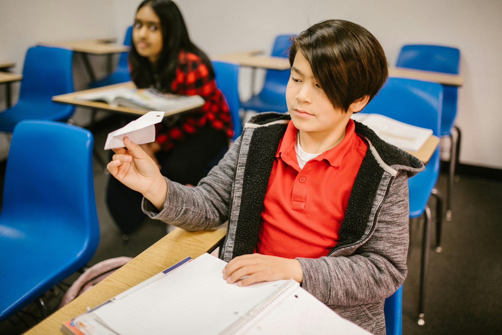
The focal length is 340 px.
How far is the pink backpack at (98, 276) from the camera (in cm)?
114.2
